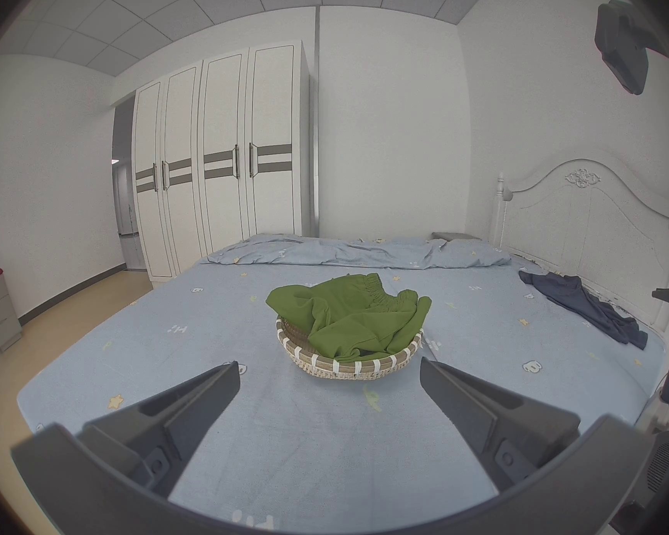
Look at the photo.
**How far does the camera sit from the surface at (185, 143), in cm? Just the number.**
114.9

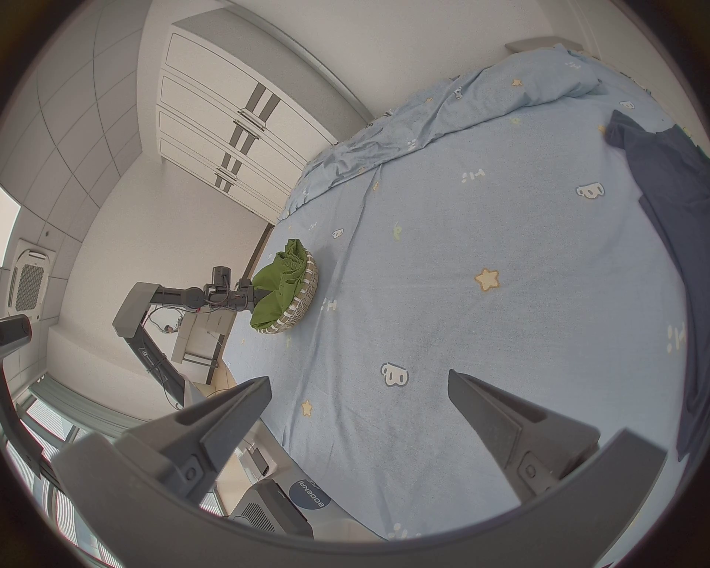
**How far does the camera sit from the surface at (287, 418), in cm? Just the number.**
39.2

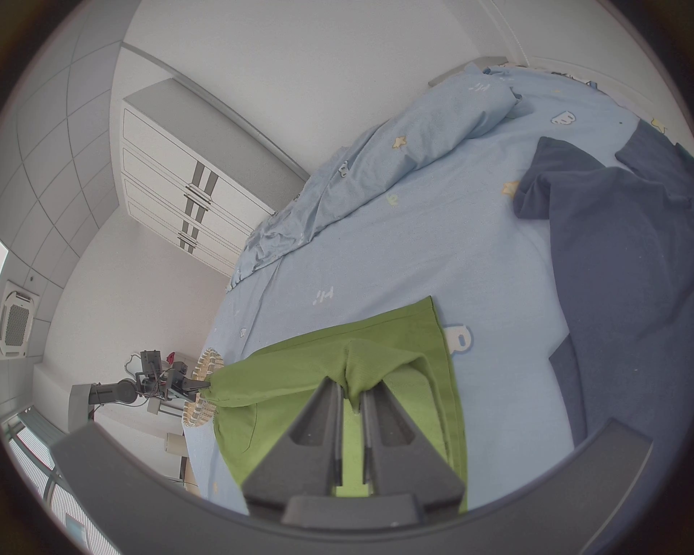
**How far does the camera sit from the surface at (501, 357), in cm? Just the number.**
12.1

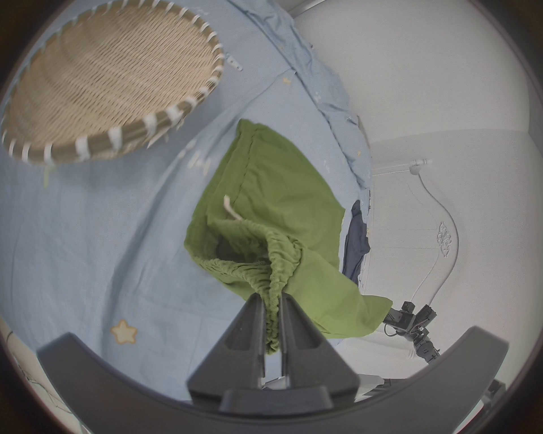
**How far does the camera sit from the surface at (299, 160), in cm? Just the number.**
32.3

